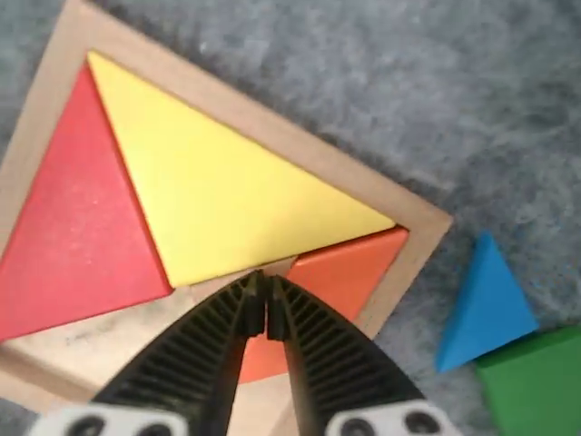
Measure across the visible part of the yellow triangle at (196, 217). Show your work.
Physical size ≈ 4.6 cm
Opposite edges: (166, 273), (242, 136)
Size in pixels = √((242 - 166)² + (273 - 136)²) = 157 px
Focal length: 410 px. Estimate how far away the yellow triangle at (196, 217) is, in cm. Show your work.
Depth = focal length × physical size / size in pixels = 410 × 4.6 / 157 = 12.0 cm
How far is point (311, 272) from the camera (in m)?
0.12
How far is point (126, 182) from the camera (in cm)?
11.6
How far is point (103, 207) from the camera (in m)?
0.12
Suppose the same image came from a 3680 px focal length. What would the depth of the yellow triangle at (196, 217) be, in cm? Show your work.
Depth = focal length × physical size / size in pixels = 3680 × 4.6 / 157 = 107.8 cm
